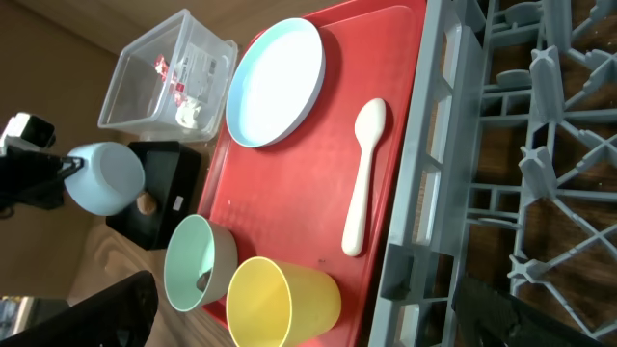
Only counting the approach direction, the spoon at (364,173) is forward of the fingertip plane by 20.1 cm.
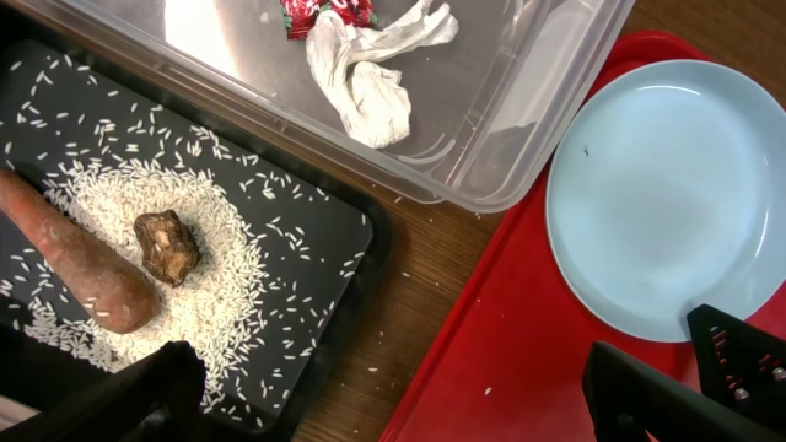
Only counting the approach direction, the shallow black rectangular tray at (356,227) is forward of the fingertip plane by 16.1 cm.
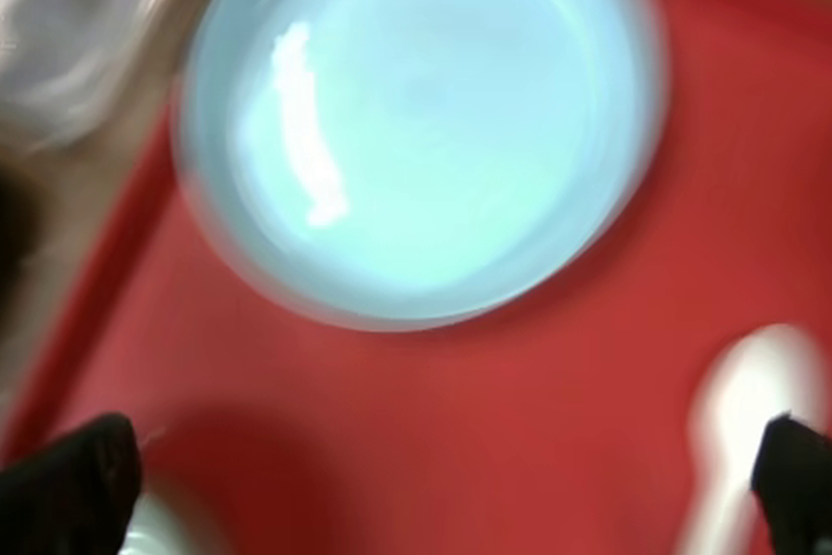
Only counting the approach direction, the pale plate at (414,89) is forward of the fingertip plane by 19.8 cm.
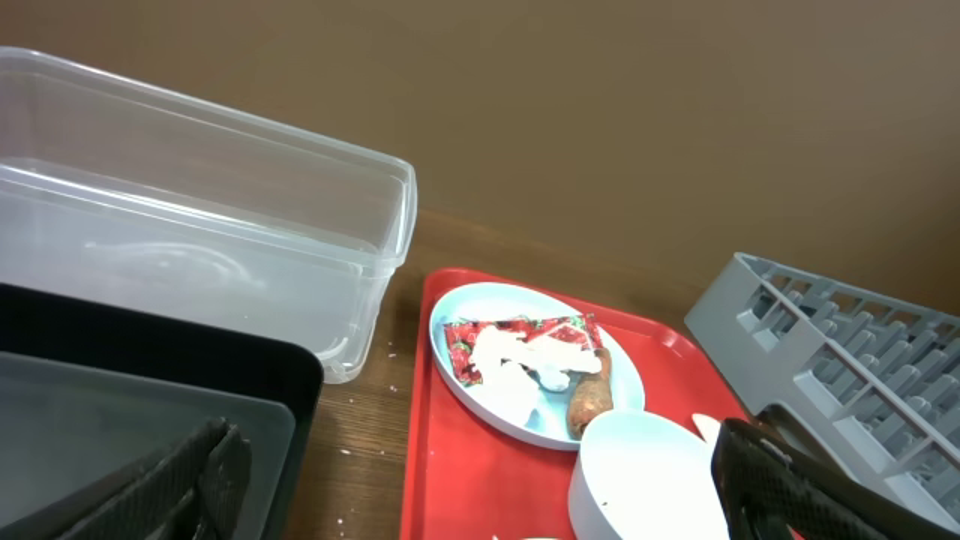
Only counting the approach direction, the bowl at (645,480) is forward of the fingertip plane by 15.7 cm.
